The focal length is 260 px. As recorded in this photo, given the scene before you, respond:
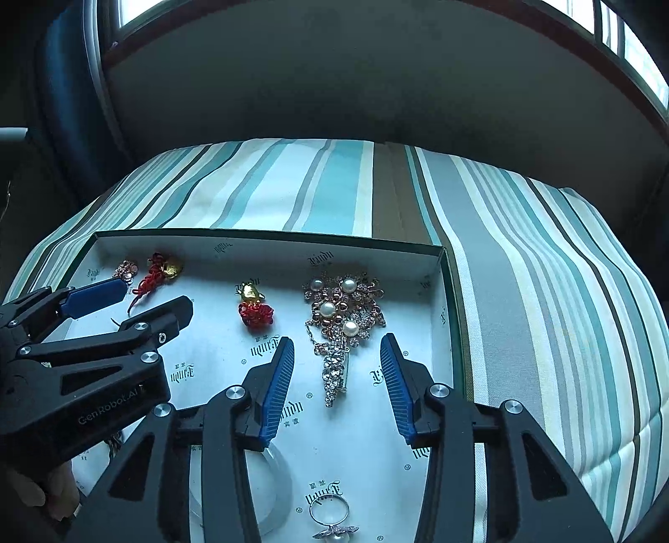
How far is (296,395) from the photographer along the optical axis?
12.9 centimetres

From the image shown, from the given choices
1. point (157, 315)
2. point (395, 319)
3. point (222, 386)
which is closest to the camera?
point (157, 315)

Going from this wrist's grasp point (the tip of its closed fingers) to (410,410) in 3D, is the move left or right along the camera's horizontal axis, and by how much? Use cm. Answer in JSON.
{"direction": "right", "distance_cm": 2.2}

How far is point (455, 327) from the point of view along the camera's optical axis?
117mm

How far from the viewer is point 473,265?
187mm

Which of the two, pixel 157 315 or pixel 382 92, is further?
pixel 382 92

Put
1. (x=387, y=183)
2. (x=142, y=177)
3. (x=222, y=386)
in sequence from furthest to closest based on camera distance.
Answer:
1. (x=142, y=177)
2. (x=387, y=183)
3. (x=222, y=386)

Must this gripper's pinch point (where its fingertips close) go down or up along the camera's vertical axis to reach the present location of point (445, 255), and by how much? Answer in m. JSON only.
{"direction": "up", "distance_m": 0.051}

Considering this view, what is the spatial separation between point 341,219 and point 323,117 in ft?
1.50

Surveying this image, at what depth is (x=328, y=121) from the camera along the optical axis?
53.8 cm

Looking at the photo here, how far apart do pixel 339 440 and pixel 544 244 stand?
283 mm

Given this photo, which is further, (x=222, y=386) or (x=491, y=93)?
(x=491, y=93)

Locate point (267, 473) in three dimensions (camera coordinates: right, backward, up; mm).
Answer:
(-36, -101, -100)

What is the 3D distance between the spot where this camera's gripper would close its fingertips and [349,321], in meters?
0.02

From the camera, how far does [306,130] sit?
56.2 cm

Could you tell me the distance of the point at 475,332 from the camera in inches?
5.92

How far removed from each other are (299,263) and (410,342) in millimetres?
88

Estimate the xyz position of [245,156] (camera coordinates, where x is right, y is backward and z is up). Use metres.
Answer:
(-0.131, -0.321, 0.178)

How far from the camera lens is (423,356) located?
0.14 m

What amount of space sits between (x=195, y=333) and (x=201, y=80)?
26.93 inches

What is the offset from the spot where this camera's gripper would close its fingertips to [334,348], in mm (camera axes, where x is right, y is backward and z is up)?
(-2, -13, -3)

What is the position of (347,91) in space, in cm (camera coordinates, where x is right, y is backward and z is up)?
(2.4, -47.2, 43.3)

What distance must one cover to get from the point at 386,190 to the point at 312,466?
0.26 m

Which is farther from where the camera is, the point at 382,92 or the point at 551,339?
the point at 382,92

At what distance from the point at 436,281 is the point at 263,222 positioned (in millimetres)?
157

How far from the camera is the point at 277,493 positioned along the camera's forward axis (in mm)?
93

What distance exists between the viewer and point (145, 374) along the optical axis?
0.221ft
